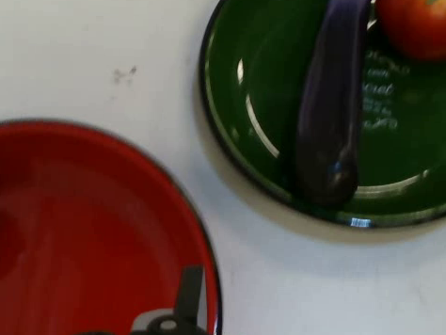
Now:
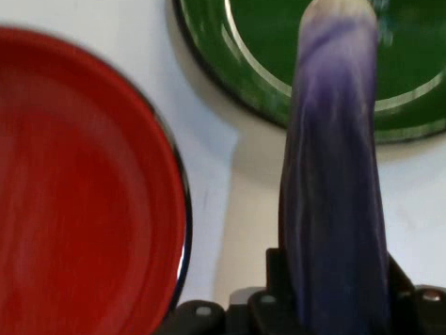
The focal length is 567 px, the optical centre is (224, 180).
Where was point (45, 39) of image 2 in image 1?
[87, 135]
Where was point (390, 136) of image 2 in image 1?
[400, 219]
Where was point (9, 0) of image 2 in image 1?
[52, 95]
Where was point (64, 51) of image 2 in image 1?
[104, 146]
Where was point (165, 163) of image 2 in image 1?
[195, 246]
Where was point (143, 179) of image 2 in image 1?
[175, 259]
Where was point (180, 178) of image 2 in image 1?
[209, 260]
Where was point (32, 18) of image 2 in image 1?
[72, 111]
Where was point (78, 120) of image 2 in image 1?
[115, 205]
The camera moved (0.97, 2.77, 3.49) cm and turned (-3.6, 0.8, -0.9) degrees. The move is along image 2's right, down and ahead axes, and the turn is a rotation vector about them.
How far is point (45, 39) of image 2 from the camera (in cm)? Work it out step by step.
Match in image 1: (87, 135)
Lens distortion: small
With the camera's turn undone = (87, 135) rotated by (3.6, -0.8, 0.9) degrees = (79, 96)
Shift in y = 96 - 39 = 57 px
Pixels from centre = 96 - 180 = -84 px
Depth = (focal length * move down - pixels from centre * move ahead) / shift = (567 * 2.77 - (-84) * 3.49) / 57 = (1570.59 - (-293.16)) / 57 = 1863.75 / 57 = 32.7 cm
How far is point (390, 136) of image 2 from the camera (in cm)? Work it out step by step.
Match in image 1: (400, 219)
Lens distortion: small
With the camera's turn undone = (400, 219) rotated by (3.6, -0.8, 0.9) degrees = (391, 186)
Shift in y = 186 - 136 = 50 px
Pixels from centre = 186 - 180 = 6 px
Depth = (focal length * move down - pixels from centre * move ahead) / shift = (567 * 2.77 - 6 * 3.49) / 50 = (1570.59 - 20.94) / 50 = 1549.65 / 50 = 31.0 cm
